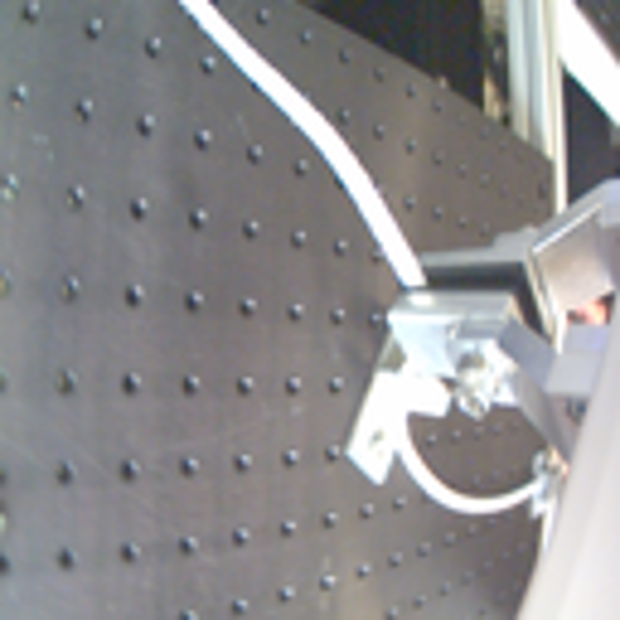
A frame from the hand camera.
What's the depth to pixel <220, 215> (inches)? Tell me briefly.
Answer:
The range from the camera to pixel <220, 215> is 8.2 in.
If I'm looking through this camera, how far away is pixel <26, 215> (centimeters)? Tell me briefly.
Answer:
From the lens, pixel <26, 215> is about 16.1 cm away.
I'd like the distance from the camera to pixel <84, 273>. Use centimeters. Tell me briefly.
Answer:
Looking through the camera, pixel <84, 273> is about 17.5 cm away.
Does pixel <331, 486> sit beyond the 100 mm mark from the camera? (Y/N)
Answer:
Y
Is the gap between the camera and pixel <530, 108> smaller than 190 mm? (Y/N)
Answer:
N
